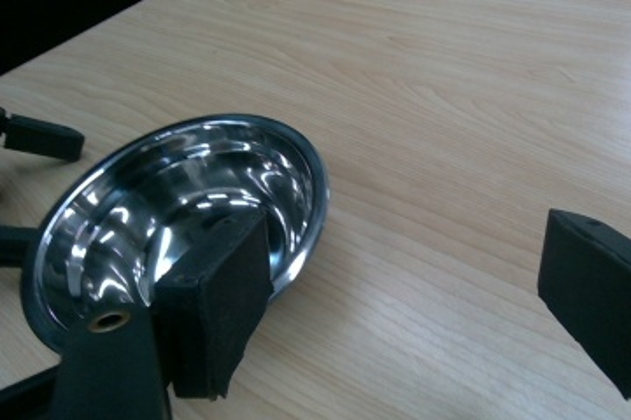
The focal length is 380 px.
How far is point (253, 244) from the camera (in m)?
0.084
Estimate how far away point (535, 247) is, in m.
0.195
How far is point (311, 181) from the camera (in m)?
0.177
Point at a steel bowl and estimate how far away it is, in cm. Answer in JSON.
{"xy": [219, 165], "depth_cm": 22.1}
